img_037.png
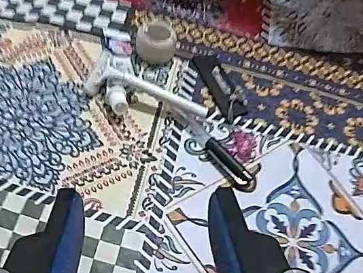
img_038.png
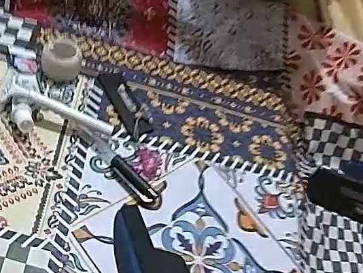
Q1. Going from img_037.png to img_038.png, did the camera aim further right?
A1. Yes.

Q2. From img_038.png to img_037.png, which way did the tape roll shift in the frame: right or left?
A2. Right.

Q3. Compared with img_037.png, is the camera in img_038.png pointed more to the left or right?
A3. Right.

